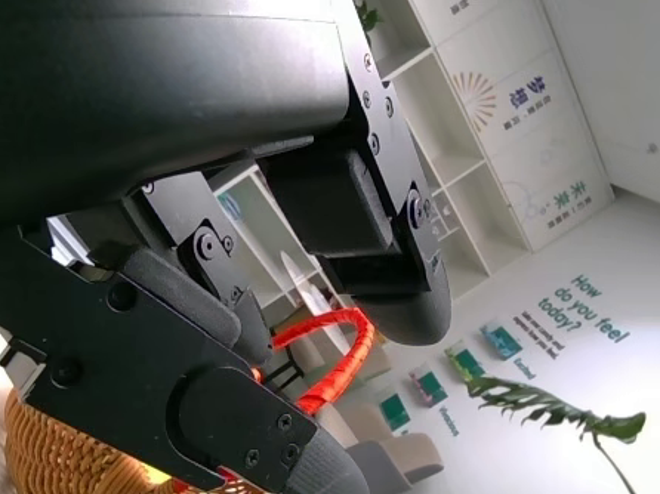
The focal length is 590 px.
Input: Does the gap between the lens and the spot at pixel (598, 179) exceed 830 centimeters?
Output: no
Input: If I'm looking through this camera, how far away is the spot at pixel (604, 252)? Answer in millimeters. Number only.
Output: 3585
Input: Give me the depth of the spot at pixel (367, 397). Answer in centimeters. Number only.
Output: 370.6
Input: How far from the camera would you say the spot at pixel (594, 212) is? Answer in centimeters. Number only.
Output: 394.4
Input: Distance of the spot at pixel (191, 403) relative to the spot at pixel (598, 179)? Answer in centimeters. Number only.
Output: 421.7
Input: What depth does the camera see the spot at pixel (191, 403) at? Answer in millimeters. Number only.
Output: 94
